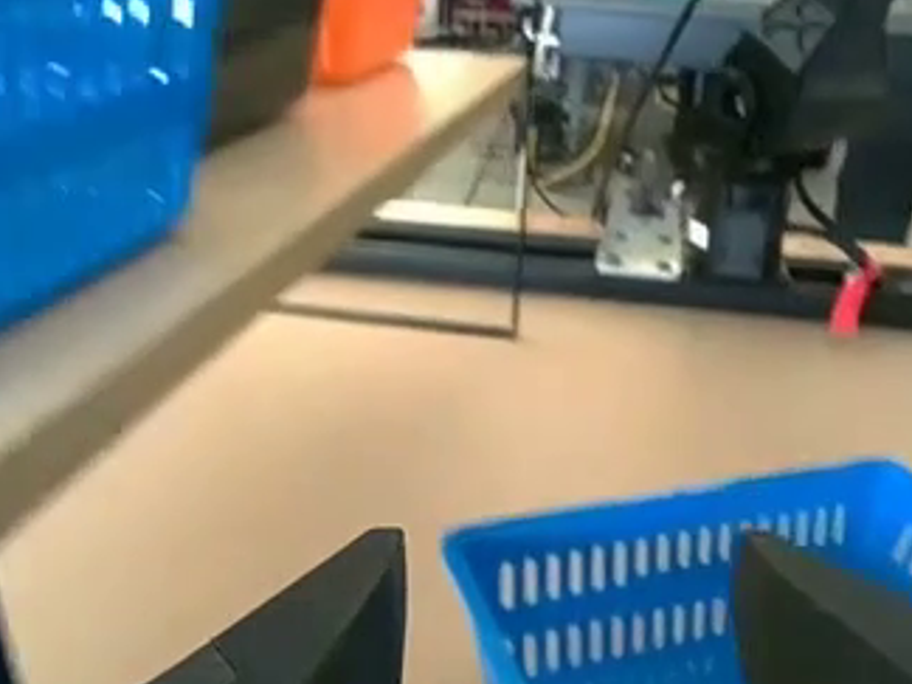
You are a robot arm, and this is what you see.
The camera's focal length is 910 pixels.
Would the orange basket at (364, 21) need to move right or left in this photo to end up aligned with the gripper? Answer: Right.
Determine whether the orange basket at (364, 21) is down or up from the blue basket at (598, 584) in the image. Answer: Up.
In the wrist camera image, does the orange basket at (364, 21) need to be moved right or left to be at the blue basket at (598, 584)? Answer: Right.
